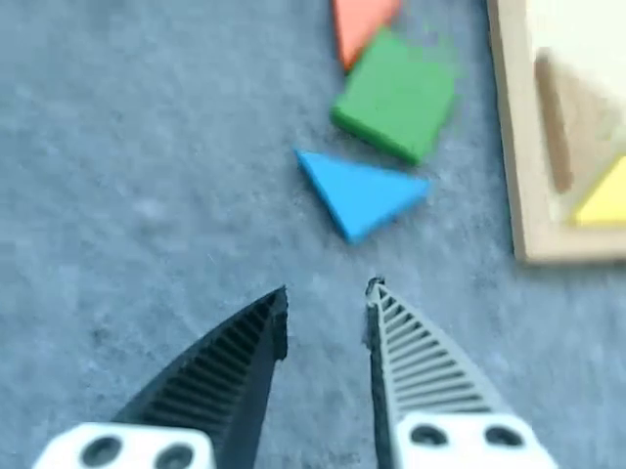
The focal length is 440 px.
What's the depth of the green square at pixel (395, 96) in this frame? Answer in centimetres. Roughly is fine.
roughly 15 cm
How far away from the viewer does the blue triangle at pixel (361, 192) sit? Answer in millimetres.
roughly 144 mm
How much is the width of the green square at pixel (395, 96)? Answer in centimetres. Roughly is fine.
roughly 3 cm
